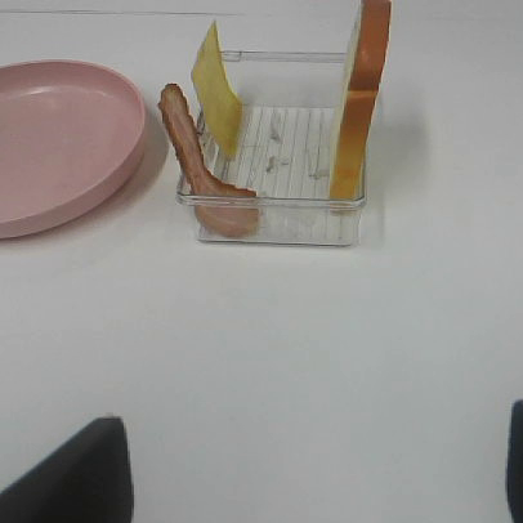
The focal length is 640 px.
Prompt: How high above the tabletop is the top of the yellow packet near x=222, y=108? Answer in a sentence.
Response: The top of the yellow packet near x=222, y=108 is 2.8 inches above the tabletop.

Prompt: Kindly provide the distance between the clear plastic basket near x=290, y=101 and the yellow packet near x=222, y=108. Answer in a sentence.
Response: Measured in 3D, the distance from the clear plastic basket near x=290, y=101 to the yellow packet near x=222, y=108 is 3.0 inches.

